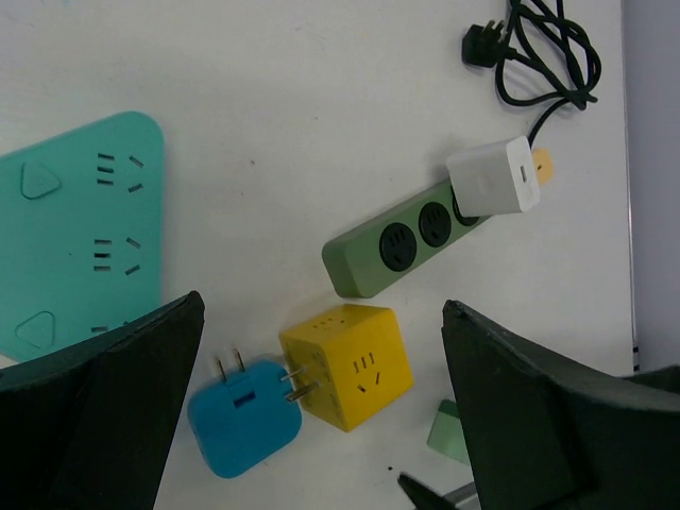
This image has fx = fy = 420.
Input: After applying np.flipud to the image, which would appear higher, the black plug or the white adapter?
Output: the white adapter
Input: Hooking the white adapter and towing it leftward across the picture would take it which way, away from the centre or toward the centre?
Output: toward the centre
